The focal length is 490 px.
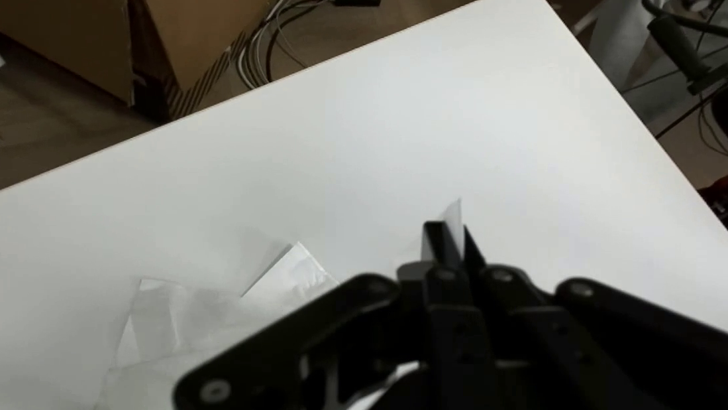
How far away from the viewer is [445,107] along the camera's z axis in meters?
0.469

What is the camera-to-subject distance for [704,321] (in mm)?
445

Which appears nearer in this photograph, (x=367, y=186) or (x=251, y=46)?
(x=367, y=186)

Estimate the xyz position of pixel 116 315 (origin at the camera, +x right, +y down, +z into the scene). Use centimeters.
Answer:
(-17.6, 7.8, 34.5)

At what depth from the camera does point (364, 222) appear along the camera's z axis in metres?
0.410

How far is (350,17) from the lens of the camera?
1309 mm

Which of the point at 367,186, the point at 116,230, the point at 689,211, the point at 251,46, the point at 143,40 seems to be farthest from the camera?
the point at 251,46

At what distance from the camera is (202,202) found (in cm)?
38.7

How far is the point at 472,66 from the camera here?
0.494 metres

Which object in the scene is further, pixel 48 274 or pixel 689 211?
pixel 689 211

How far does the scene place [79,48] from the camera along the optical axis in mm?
883

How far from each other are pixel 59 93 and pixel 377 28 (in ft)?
2.559

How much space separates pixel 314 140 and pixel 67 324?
0.233 meters

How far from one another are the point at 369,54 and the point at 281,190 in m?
0.170

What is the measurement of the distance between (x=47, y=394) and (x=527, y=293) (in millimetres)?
335

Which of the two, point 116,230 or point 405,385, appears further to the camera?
point 116,230

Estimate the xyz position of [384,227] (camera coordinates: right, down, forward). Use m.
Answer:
(0.017, 0.019, 0.412)

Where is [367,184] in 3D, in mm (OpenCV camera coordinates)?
(3, -18, 423)

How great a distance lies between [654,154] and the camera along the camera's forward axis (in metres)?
0.499

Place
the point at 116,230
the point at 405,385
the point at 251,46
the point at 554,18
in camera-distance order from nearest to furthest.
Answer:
the point at 405,385 → the point at 116,230 → the point at 554,18 → the point at 251,46

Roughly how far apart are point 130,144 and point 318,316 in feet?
1.128

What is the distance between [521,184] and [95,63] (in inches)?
32.79

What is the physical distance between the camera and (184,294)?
35.8 centimetres
